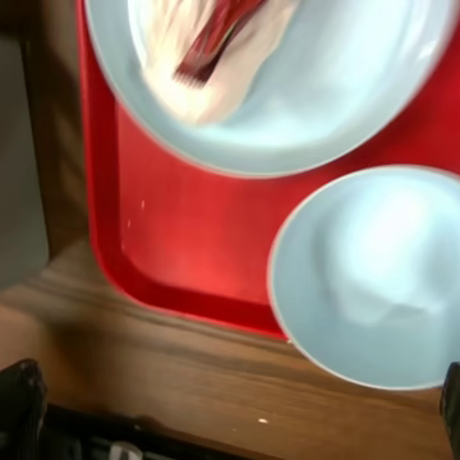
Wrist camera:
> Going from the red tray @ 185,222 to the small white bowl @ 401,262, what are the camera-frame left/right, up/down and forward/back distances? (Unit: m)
0.131 right, 0.024 down, 0.034 back
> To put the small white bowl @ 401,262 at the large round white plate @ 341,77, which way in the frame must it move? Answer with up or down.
up
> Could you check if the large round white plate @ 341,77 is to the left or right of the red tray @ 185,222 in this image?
right
